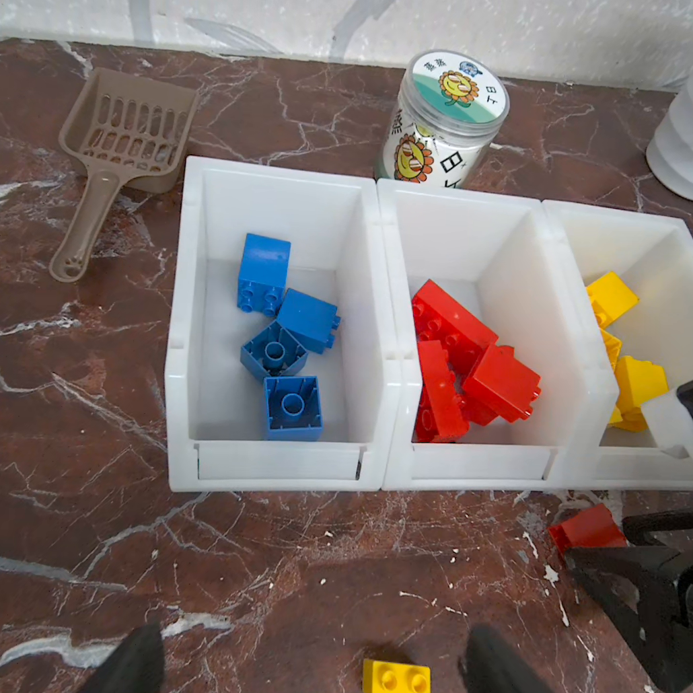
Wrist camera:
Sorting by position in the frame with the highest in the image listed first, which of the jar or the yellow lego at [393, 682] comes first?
the jar
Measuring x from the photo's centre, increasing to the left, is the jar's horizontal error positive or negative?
negative
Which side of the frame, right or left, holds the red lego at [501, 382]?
right
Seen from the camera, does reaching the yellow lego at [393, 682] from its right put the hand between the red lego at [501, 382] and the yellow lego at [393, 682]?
yes
